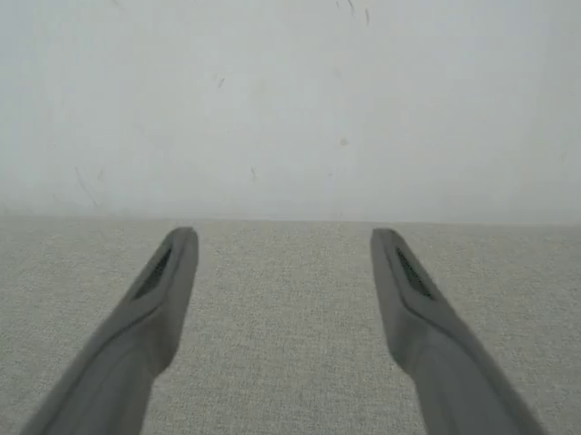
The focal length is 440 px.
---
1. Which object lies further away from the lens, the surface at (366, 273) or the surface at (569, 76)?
The surface at (569, 76) is farther.
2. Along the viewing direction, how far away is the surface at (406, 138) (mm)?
About 551 mm from the camera.
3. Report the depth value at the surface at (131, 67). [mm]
Its depth is about 543 mm.
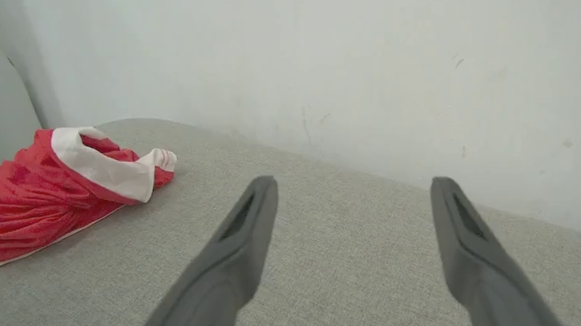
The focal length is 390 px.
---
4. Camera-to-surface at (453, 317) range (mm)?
I'd estimate 277 mm.
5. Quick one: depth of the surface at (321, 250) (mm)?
347 mm.
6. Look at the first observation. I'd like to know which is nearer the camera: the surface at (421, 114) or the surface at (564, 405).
the surface at (564, 405)
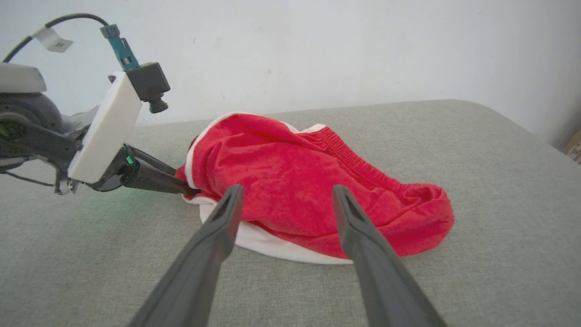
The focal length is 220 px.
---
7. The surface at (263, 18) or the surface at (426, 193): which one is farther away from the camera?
The surface at (263, 18) is more distant.
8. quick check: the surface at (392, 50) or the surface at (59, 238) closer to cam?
I'd say the surface at (59, 238).
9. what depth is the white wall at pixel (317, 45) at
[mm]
About 497 mm from the camera.
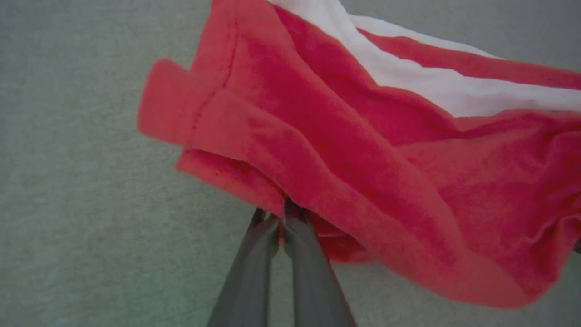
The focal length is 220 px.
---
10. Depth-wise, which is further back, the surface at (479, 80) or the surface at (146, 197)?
It's the surface at (479, 80).
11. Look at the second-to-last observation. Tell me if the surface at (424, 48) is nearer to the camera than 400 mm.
nope
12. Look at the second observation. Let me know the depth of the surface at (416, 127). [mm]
It's 549 mm away.
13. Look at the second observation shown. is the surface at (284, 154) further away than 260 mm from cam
yep
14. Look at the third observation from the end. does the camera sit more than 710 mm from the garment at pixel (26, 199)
nope
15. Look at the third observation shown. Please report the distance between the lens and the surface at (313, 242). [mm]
About 190 mm.
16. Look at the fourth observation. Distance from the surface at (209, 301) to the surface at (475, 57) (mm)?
The distance is about 230 mm.
